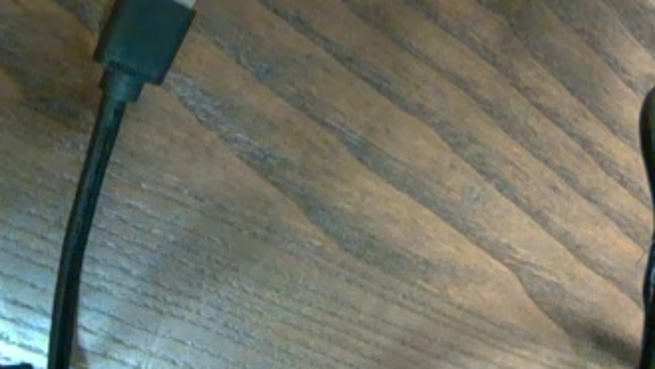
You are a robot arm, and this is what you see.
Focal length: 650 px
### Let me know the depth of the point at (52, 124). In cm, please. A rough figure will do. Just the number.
13

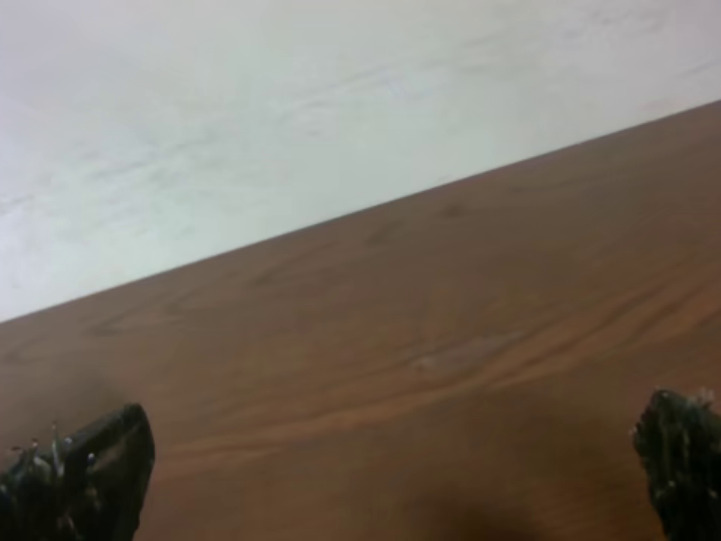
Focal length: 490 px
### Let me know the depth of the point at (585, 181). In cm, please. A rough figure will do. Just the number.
50

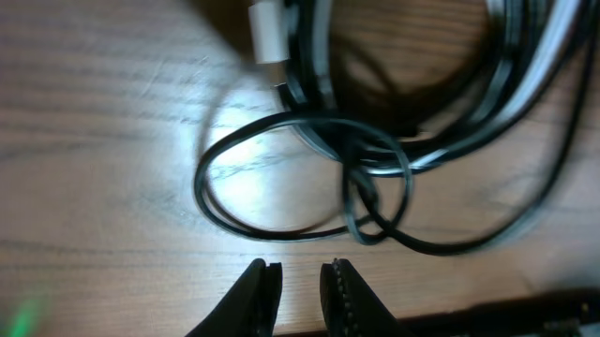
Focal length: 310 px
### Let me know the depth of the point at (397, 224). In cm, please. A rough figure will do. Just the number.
19

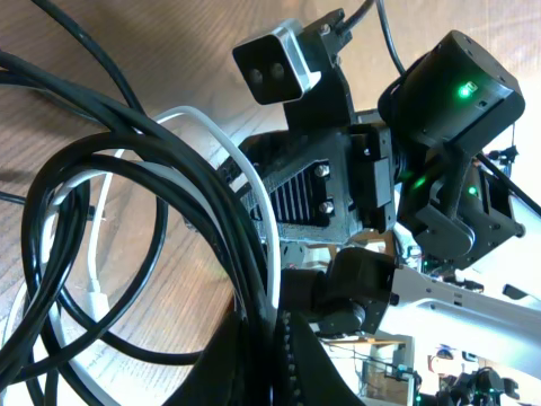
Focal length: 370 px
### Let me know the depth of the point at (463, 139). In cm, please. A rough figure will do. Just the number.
25

